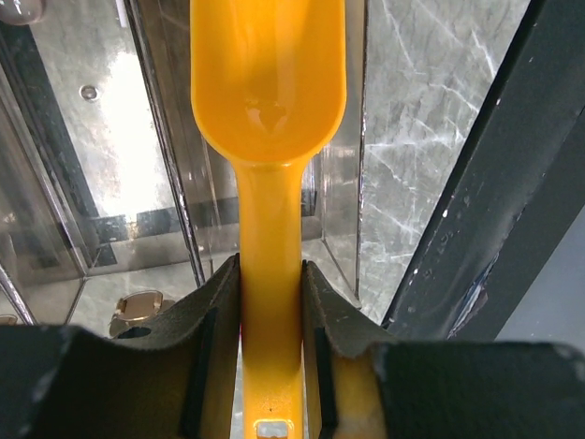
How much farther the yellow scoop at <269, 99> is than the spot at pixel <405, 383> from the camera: 8.9 cm.
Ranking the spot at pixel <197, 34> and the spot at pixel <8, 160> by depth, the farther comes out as the spot at pixel <8, 160>.
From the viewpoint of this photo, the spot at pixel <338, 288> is 27.9 cm away.
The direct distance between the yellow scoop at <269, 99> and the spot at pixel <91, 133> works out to 11.4 cm.
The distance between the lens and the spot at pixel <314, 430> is 8.6 cm.
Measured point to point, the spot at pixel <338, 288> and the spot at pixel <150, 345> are 22.8 cm apart.
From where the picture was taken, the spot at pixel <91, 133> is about 18.6 cm away.
